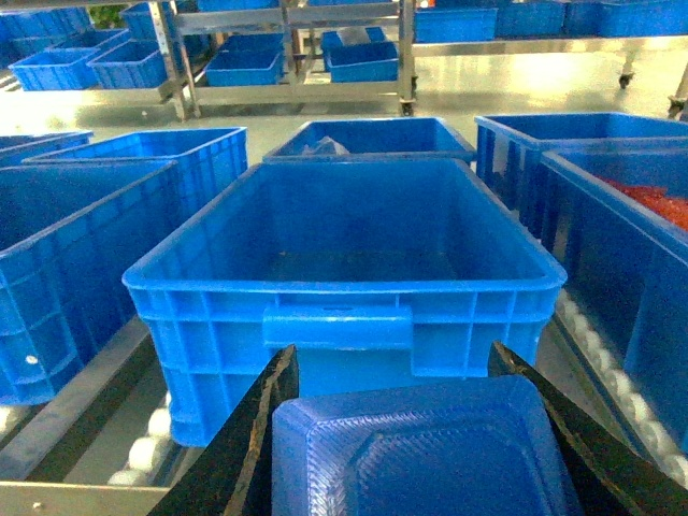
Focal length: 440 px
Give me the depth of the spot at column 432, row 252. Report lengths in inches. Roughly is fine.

28 inches

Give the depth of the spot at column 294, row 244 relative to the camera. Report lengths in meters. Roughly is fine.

0.73 meters

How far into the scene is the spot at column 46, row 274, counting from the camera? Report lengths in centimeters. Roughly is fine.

41 centimeters

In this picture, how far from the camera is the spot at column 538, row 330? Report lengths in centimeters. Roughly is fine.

31 centimeters

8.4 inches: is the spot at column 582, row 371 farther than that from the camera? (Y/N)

Y

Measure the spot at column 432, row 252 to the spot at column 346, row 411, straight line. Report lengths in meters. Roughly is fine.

0.65 meters

